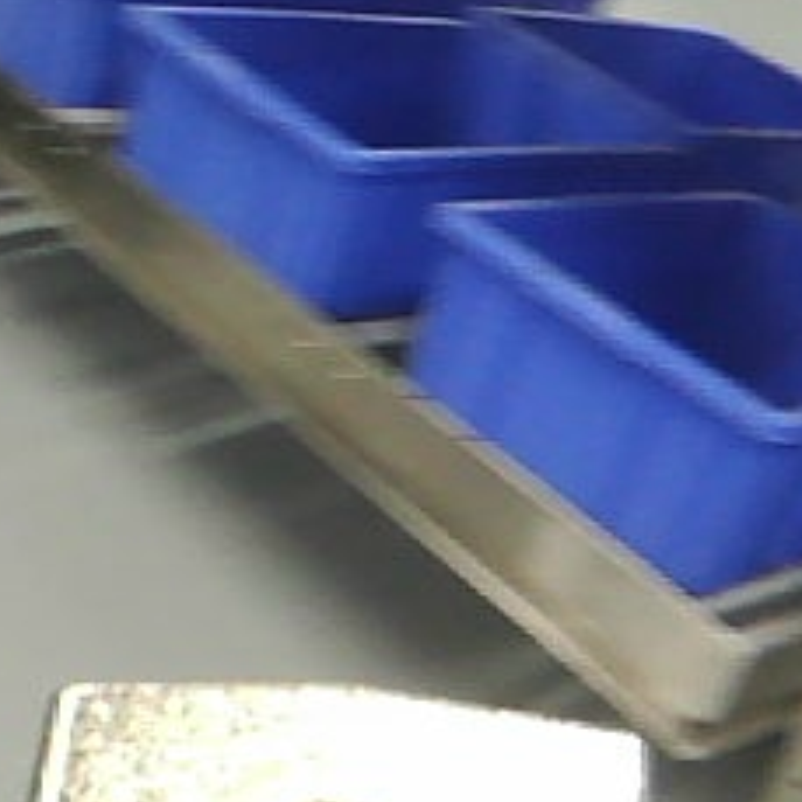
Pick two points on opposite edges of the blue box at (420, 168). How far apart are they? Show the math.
True size ~ 52.0 cm
Edge pixels: (130, 158), (665, 178)
Size in the image = sqrt((665 - 130)**2 + (178 - 158)**2) = 535 px
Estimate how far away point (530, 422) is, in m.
1.380
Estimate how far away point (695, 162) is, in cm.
171.7
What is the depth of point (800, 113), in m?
2.006
